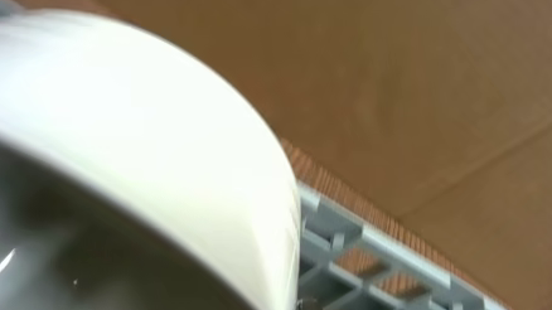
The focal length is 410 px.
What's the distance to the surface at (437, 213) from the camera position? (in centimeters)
Approximately 38.0 cm
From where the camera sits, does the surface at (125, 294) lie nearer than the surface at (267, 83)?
Yes
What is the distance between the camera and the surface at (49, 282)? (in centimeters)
Approximately 12.1 cm
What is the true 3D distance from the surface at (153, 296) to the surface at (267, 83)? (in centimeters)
Approximately 25.3 cm
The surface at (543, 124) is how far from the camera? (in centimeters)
Approximately 29.8 cm
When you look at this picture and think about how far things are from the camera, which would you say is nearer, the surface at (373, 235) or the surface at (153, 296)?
The surface at (153, 296)
